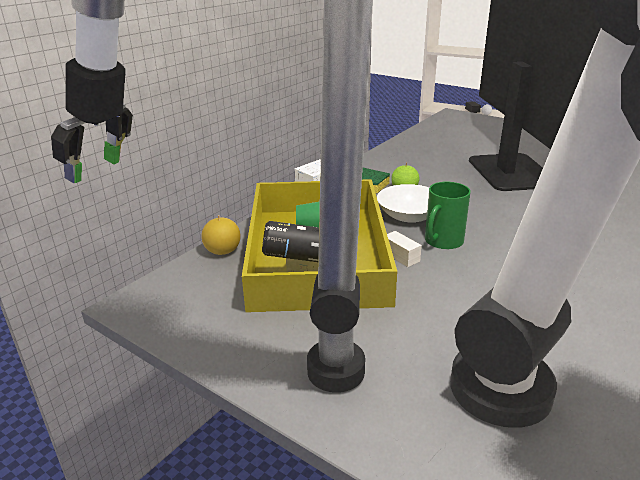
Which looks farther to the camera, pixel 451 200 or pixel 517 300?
pixel 451 200

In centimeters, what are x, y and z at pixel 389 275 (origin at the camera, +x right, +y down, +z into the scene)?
(11.7, 6.0, 93.2)

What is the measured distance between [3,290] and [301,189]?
2.218 ft

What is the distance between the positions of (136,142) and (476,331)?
979mm

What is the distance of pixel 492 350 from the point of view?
0.698 meters

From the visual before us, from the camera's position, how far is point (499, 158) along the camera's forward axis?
57.49 inches

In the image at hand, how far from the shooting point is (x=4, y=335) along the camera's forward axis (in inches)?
91.74

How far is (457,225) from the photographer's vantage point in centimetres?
110.7

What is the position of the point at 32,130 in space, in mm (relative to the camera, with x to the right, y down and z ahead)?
(-590, -225, 1138)

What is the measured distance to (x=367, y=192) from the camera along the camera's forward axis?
49.78 inches

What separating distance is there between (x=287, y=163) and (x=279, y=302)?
3.205 feet

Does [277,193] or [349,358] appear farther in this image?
[277,193]

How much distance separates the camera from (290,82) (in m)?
1.751

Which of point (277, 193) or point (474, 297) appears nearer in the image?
point (474, 297)

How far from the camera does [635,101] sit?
37.8 centimetres

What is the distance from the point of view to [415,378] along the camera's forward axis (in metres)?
0.815

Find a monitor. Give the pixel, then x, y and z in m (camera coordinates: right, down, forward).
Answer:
[537, 78], at (0.504, -0.374, 1.285)

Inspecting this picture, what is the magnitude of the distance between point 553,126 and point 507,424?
0.755m

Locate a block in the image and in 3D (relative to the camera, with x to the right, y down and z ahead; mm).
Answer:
(404, 249), at (162, 18, 1065)
